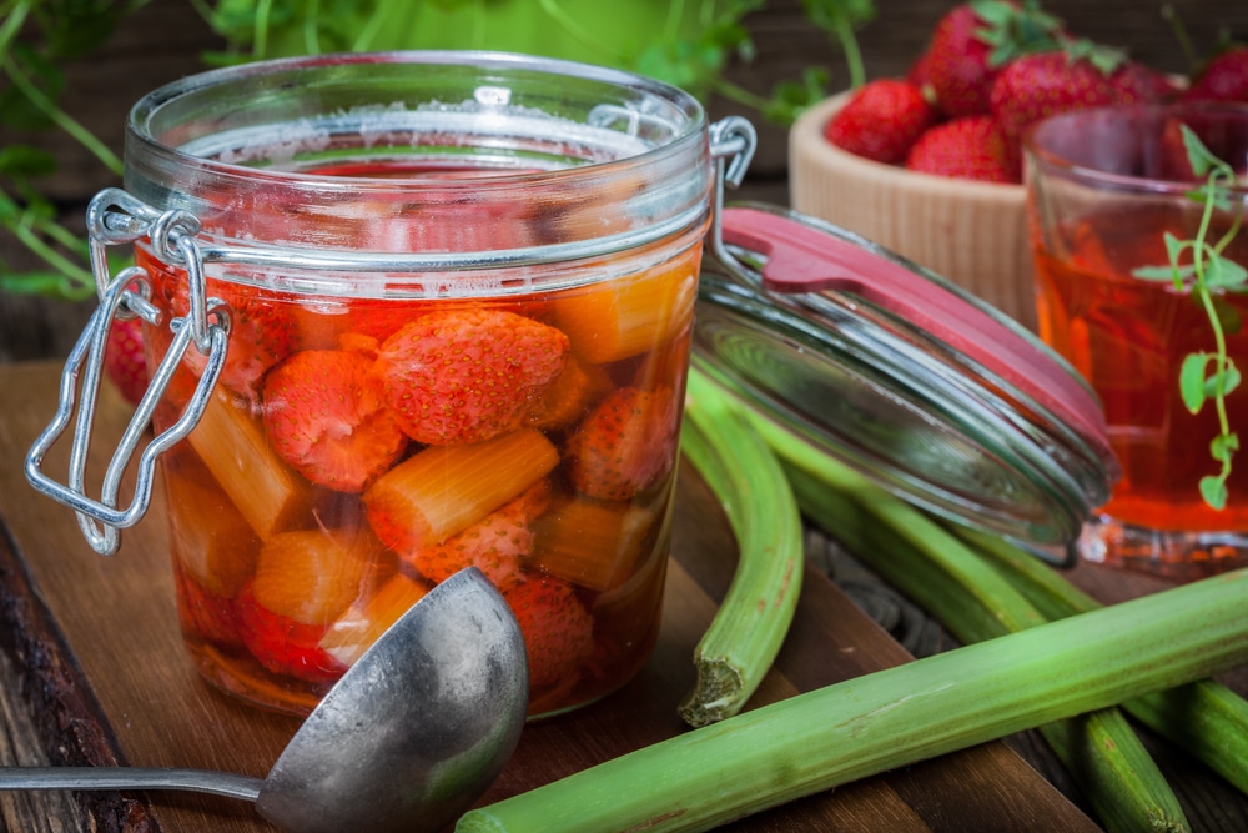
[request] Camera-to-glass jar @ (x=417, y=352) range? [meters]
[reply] 0.368 m
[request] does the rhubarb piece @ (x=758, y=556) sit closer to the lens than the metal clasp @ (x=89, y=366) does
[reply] no
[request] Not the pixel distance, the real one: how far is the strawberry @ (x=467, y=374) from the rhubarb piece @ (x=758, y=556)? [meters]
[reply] 0.101 m
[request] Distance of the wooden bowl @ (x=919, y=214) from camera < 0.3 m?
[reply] no
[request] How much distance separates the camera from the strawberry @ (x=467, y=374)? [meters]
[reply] 0.369 m
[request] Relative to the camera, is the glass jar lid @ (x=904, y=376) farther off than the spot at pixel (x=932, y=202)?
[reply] no
